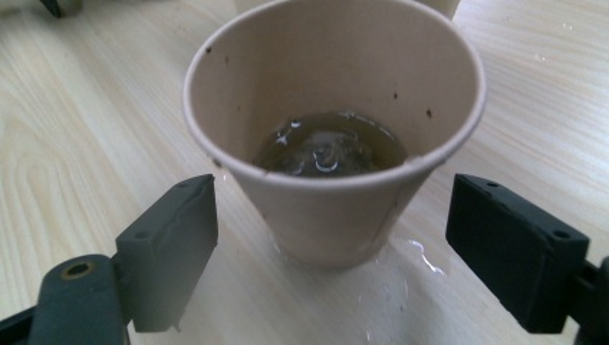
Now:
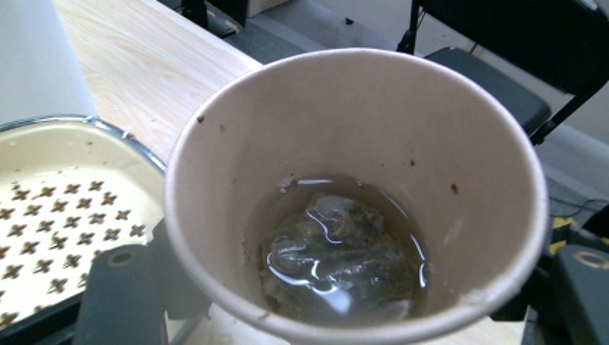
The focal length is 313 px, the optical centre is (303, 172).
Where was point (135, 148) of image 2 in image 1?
out of view
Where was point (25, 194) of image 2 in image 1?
out of view
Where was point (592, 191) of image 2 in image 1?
out of view
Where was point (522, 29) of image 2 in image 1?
out of view
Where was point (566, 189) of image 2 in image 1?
out of view
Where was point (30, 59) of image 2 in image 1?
out of view
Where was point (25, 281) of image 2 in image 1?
out of view
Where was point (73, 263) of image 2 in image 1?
out of view
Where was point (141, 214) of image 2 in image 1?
out of view
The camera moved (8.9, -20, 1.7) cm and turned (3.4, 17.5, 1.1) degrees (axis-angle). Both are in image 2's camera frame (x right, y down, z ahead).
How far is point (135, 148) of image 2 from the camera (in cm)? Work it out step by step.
Match in image 1: out of view, so can't triangulate
Estimated depth ~ 15.6 cm
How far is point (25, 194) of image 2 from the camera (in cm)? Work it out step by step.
Match in image 1: out of view, so can't triangulate
Estimated depth ~ 15.7 cm
